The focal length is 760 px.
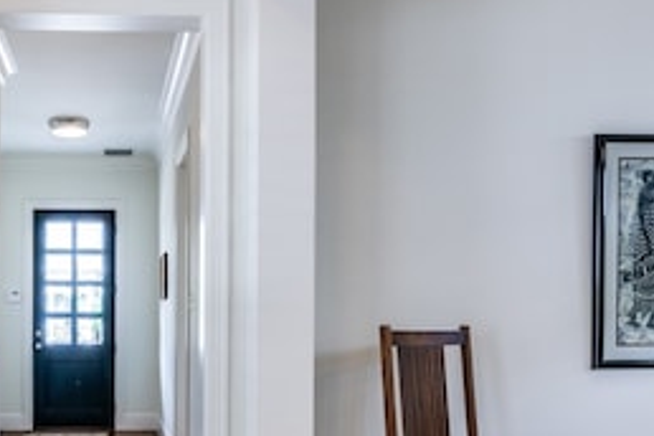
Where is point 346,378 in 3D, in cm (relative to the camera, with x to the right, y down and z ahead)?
(7, 68, 323)

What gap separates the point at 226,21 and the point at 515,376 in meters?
1.91

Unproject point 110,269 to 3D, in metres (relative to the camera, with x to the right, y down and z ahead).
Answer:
(-2.20, 0.51, 7.47)

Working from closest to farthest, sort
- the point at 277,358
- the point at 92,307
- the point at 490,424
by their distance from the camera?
1. the point at 277,358
2. the point at 490,424
3. the point at 92,307

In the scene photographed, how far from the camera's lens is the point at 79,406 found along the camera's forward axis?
7230 millimetres

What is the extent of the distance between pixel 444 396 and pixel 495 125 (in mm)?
1224

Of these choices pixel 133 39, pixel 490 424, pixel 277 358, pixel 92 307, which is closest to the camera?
pixel 277 358

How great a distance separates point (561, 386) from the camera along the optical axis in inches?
138

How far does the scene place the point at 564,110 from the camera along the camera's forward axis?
3.66 m

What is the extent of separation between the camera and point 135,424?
24.2 ft

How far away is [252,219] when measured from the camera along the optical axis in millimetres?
2777

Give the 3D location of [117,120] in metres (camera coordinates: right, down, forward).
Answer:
(-1.75, -0.82, 6.28)

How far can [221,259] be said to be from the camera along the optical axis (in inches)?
117

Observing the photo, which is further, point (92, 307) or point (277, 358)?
point (92, 307)

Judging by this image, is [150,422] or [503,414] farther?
[150,422]

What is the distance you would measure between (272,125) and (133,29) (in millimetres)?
807

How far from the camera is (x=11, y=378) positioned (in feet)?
23.1

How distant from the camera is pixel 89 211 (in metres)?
7.48

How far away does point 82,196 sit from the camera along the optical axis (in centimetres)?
747

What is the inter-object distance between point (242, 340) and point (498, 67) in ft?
5.40

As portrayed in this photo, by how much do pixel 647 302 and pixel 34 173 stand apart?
571cm

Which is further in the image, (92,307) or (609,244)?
(92,307)

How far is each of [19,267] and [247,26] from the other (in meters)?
5.13
